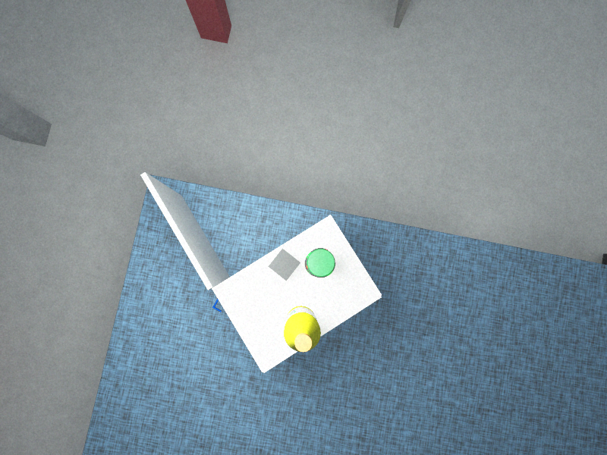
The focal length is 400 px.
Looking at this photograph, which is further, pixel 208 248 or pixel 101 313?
pixel 101 313

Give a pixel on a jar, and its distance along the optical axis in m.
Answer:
(320, 262), 0.897 m

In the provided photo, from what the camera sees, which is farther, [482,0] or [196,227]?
[482,0]

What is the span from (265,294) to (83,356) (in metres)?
1.514

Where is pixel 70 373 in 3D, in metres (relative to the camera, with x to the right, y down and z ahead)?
(-1.162, 0.730, 2.013)

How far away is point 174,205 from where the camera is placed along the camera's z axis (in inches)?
45.00

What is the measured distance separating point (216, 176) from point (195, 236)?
39.45 inches

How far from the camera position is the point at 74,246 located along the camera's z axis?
81.78 inches

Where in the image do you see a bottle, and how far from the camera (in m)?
[301, 329], 0.764 m

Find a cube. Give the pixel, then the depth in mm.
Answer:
(284,264), 964 mm

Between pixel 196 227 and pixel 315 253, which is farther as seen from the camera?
pixel 196 227

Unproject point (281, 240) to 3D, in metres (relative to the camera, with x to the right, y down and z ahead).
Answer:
(-0.073, 0.045, 1.368)

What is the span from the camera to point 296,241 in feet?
3.367

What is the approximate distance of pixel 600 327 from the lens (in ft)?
4.461

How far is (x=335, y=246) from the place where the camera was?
1.027 m

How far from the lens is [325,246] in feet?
3.367

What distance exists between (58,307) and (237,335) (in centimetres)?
125.1

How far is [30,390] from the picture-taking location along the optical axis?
200.0 centimetres

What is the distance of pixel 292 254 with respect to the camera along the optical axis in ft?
3.355

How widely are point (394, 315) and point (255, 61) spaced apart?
5.168 feet
